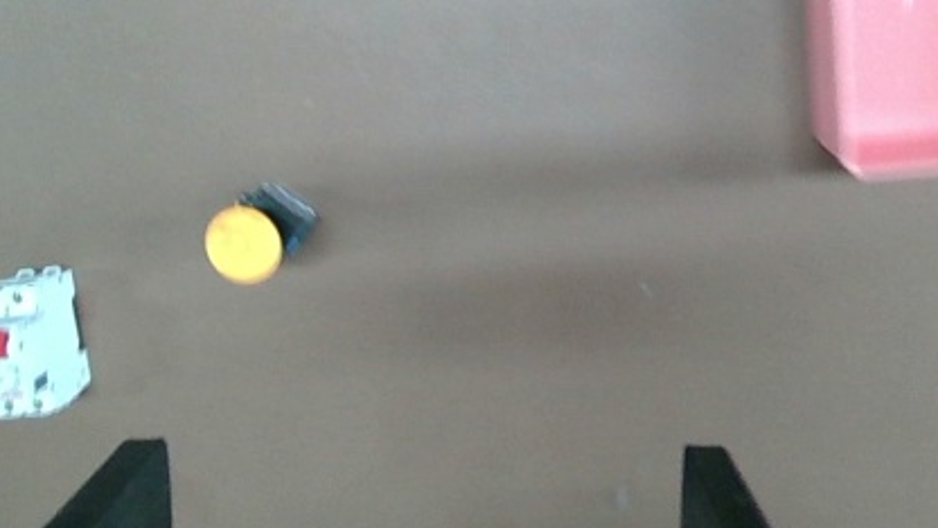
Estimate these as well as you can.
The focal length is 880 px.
Give the distance from the end effector fingertips to the yellow button at (244,242). (in meters) 0.311m in a straight line.
